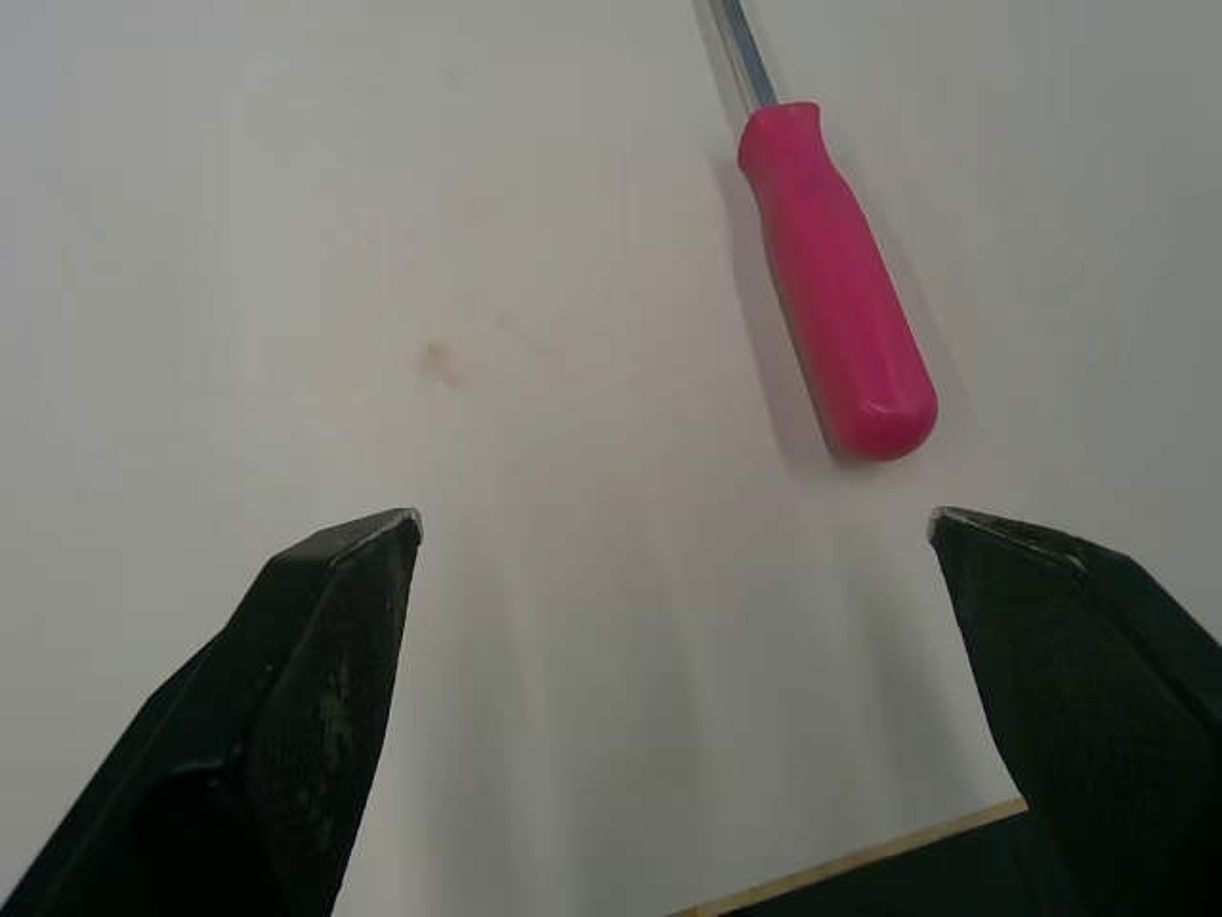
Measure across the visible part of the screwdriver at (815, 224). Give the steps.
True size ≈ 2.3 cm
Opposite edges: (765, 243), (862, 208)
Size in pixels = sqrt((862 - 765)^2 + (243 - 208)^2) = 103 px
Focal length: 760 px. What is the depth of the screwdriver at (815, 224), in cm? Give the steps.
Distance from the camera = focal length * true size / size in pixels = 760 * 2.3 / 103 = 17.0 cm
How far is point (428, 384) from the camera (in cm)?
17.0
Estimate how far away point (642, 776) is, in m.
0.15
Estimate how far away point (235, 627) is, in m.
0.07
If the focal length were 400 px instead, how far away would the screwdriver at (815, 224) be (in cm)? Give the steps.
Distance from the camera = focal length * true size / size in pixels = 400 * 2.3 / 103 = 8.9 cm
